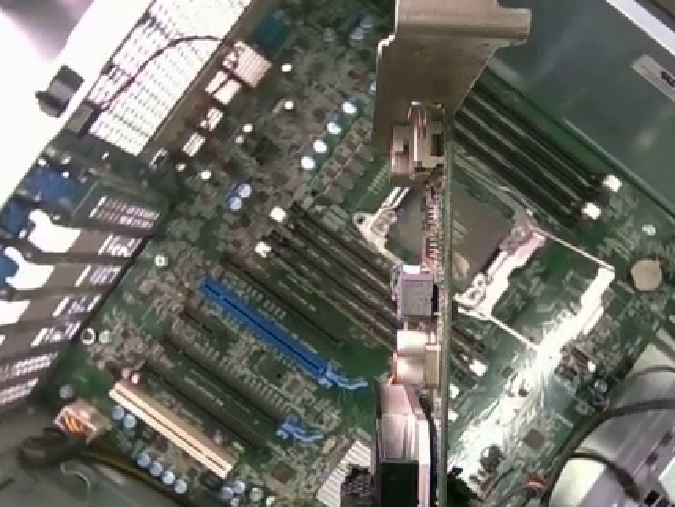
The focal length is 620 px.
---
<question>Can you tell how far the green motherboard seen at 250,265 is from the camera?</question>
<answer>38.1 cm</answer>
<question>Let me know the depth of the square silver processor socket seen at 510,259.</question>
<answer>36.6 cm</answer>
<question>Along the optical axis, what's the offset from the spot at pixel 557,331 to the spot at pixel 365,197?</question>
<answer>5.3 cm</answer>
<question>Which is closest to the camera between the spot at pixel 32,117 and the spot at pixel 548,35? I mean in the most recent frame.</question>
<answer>the spot at pixel 32,117</answer>
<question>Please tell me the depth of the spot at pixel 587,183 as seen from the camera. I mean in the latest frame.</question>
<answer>37.1 cm</answer>
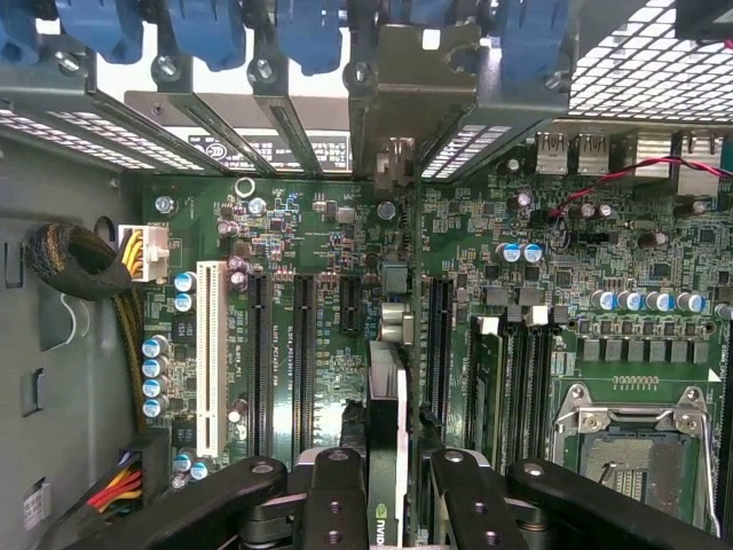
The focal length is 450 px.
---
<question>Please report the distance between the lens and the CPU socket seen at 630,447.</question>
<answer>21.2 cm</answer>
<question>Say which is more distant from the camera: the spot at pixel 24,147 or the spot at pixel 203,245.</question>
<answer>the spot at pixel 203,245</answer>
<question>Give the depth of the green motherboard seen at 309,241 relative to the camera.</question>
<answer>20.4 cm</answer>
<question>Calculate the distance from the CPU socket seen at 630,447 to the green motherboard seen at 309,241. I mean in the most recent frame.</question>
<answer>17.9 cm</answer>
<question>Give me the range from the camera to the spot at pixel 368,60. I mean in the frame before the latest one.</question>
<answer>38.2 cm</answer>
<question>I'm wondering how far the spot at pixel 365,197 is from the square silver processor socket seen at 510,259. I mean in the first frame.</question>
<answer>9.4 cm</answer>
